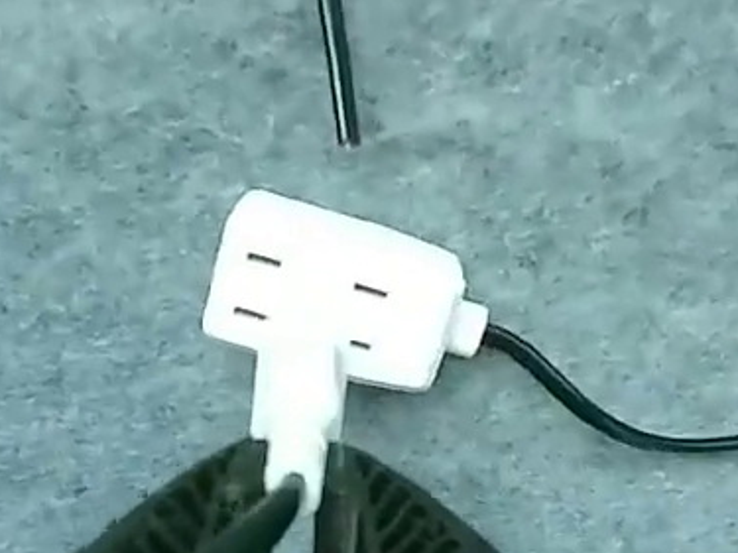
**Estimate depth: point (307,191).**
0.188 m

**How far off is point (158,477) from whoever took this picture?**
0.210 m

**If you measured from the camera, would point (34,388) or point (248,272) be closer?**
Point (248,272)

